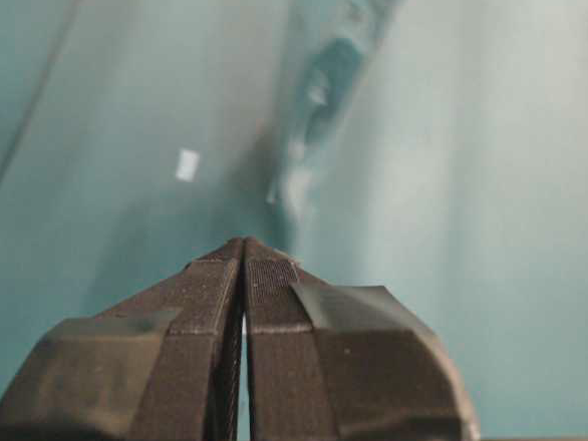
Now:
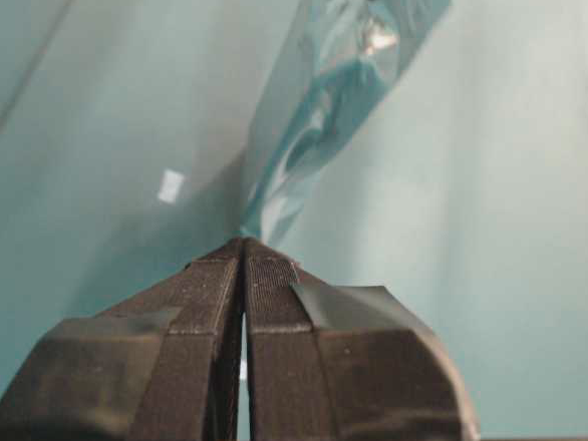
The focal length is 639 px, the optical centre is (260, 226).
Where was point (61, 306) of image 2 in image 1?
[94, 288]
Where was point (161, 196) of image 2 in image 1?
[178, 180]
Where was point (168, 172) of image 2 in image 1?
[183, 156]
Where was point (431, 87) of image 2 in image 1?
[437, 50]
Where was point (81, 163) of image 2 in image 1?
[102, 155]
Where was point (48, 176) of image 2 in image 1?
[72, 169]
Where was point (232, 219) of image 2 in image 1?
[247, 196]
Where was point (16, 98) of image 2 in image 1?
[37, 98]
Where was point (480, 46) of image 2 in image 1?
[484, 4]
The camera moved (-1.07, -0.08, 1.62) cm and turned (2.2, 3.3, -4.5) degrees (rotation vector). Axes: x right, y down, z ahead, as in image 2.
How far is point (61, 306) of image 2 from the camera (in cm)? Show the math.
Same point in image 1: (94, 288)
Lens distortion: small
Without the rotation = (94, 288) rotated by (-2.2, -3.3, 4.5) degrees = (48, 299)
Disparity in x = 48 - 61 = -13 px
Pixels from centre = 48 - 260 = -212 px
Depth = (focal length × move right - pixels from centre × move ahead) / disparity = (639 × (-1.07) - (-212) × 1.62) / (-13) = (-683.73 - (-343.44)) / (-13) = -340.29 / (-13) = 26.2 cm
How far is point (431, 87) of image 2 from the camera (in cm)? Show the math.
Same point in image 1: (437, 50)
Lens distortion: small
Without the rotation = (437, 50) rotated by (-2.2, -3.3, 4.5) degrees = (408, 91)
Disparity in x = 408 - 431 = -23 px
Pixels from centre = 408 - 260 = 148 px
Depth = (focal length × move right - pixels from centre × move ahead) / disparity = (639 × (-1.07) - 148 × 1.62) / (-23) = (-683.73 - 239.76) / (-23) = -923.49 / (-23) = 40.2 cm
